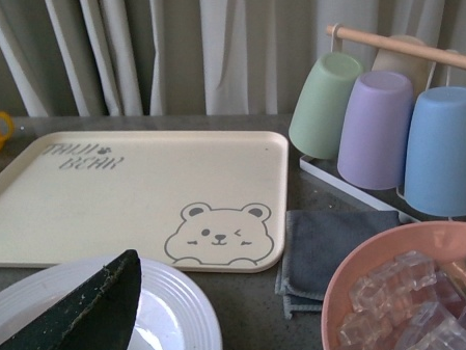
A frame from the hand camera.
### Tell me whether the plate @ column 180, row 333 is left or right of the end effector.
Left

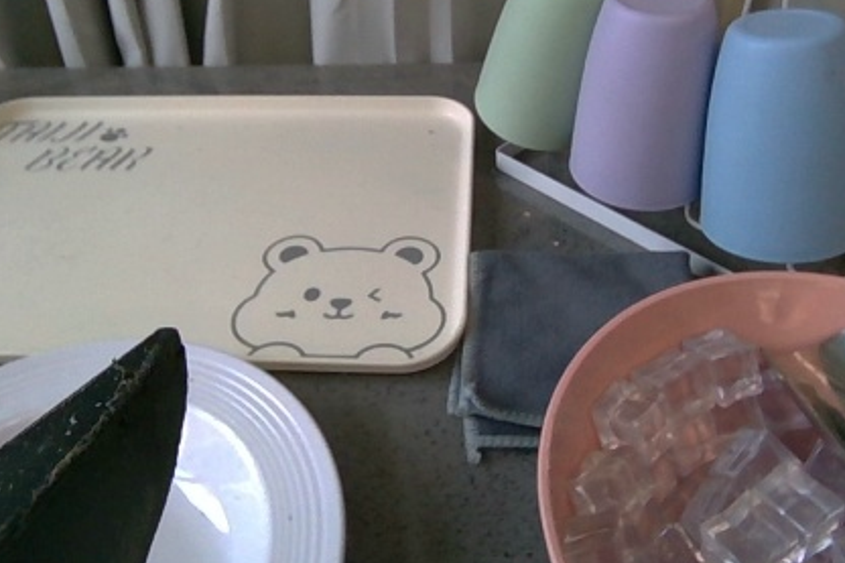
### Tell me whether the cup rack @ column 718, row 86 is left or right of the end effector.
Right

